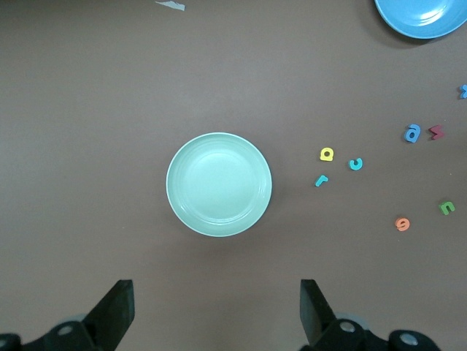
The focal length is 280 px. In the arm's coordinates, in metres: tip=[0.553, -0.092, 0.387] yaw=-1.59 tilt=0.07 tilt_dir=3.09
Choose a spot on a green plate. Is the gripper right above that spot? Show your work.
Green plate: at (220, 183)
Going straight down, the gripper lands at: (230, 178)
Gap right in the picture ≈ -0.022 m
Gap up in the picture ≈ -0.009 m
Picture right, in the arm's axes = (cos(yaw), sin(yaw)) = (cos(-1.59), sin(-1.59)) = (-0.019, -1.000)
Picture up, in the arm's axes = (-sin(yaw), cos(yaw)) = (1.000, -0.019)
Move = gap right × picture right + gap up × picture up = -0.022 × (-0.019, -1.000) + (-0.009) × (1.000, -0.019) = (-0.009, 0.022) m
New position = tip + move = (0.553, -0.092) + (-0.009, 0.022) = (0.544, -0.070) m
Distance to move = √((-0.009)² + 0.022²) = 0.024 m
Lined up (within 0.02 m)? 0.024 ≥ 0.02, so no
